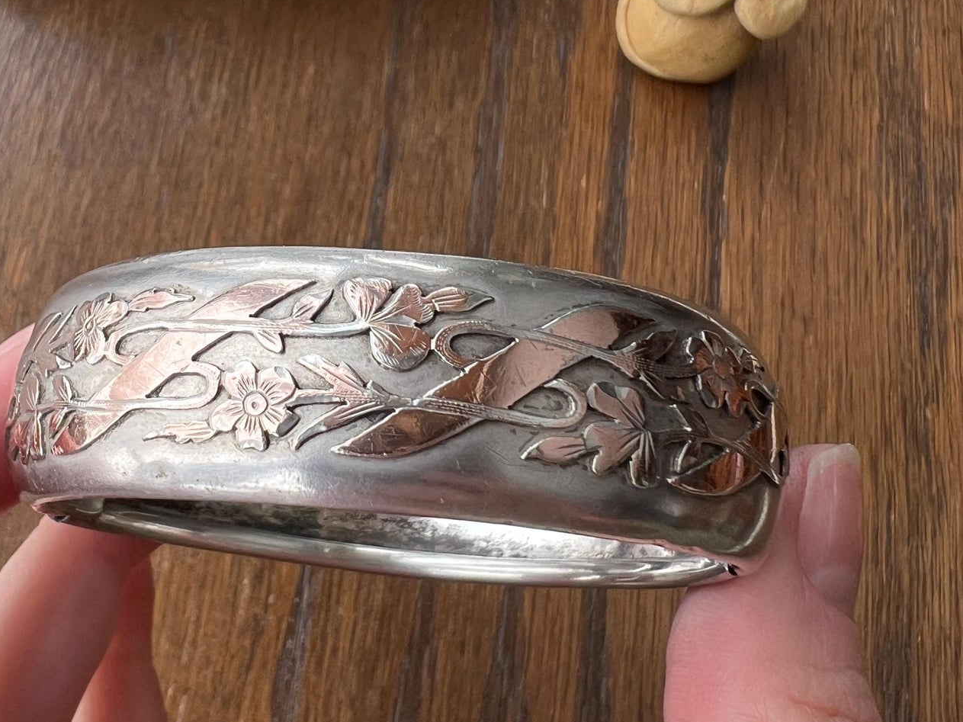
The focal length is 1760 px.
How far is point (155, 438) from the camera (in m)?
0.148
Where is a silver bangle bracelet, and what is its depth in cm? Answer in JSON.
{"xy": [401, 418], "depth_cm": 14.3}
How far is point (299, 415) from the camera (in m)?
0.145
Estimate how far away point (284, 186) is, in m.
0.212
